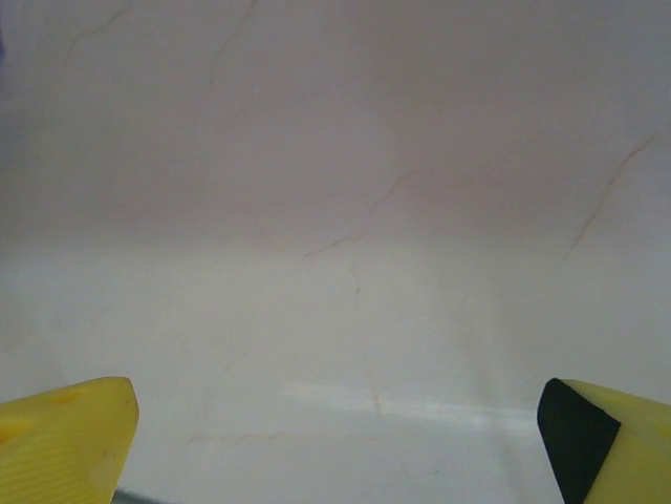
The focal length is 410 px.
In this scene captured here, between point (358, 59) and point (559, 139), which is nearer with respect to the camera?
point (559, 139)

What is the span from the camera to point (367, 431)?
275 mm

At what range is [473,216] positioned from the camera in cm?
23.9

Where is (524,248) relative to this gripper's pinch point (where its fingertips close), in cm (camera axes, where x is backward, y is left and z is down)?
(-13.6, -10.6, -3.6)

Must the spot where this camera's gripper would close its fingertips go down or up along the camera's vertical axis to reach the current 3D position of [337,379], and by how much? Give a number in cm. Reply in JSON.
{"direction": "down", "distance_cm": 5.3}

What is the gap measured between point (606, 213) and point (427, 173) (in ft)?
0.317

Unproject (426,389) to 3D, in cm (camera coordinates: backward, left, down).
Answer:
(-25.7, -5.8, 8.6)

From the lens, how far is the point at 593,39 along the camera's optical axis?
0.209m

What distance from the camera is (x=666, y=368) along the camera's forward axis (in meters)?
0.208

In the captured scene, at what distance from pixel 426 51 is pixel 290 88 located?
0.092 m

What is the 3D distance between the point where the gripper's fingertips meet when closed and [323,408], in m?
0.208

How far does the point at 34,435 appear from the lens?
0.215ft

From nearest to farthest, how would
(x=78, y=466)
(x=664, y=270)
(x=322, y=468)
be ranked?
(x=78, y=466) → (x=664, y=270) → (x=322, y=468)

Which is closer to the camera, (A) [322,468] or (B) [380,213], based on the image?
(B) [380,213]

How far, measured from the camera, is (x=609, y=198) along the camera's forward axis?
212 millimetres

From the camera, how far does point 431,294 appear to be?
252 mm

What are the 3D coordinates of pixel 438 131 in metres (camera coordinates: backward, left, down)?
(-0.243, -0.062, -0.071)

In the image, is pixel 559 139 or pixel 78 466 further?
pixel 559 139

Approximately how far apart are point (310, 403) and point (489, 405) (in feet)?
0.392

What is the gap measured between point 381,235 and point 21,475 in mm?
219

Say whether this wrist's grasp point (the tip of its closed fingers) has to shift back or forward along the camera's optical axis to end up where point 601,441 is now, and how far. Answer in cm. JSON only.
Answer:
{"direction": "back", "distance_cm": 2.0}

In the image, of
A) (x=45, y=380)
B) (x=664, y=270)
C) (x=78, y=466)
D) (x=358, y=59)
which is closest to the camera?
(x=78, y=466)

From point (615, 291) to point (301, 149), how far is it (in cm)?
20.3

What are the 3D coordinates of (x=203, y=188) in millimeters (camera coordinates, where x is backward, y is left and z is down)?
(-313, 99, -48)

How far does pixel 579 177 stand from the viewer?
0.216 meters

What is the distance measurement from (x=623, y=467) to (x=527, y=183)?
0.604 feet

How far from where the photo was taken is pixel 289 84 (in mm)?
278
